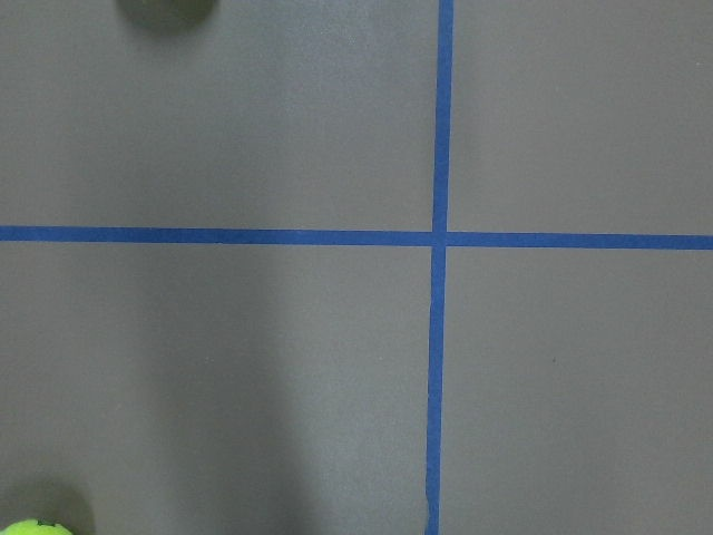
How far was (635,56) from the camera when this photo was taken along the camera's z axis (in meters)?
0.35

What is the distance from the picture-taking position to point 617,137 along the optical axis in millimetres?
357

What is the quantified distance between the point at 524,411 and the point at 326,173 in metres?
0.22

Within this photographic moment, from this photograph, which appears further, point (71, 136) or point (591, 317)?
point (591, 317)

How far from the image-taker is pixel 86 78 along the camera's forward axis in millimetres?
339

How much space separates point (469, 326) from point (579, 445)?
0.391ft

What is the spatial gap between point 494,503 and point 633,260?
19.9cm

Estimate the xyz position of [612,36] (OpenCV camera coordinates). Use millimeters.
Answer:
(176, -158, 352)

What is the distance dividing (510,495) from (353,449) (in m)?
0.12

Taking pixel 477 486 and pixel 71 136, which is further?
pixel 477 486

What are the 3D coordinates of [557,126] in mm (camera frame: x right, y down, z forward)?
(139, -96, 355)

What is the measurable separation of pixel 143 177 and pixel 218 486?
0.718 feet

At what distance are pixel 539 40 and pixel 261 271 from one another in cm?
24.7

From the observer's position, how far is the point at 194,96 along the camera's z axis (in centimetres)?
34.3

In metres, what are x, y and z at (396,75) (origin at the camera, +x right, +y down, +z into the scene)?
(0.027, -0.129, 0.348)

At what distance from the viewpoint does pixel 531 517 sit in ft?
1.22

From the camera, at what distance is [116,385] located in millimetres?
352

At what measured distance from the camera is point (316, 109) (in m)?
0.35

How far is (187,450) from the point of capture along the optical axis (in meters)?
0.36

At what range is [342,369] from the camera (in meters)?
0.36
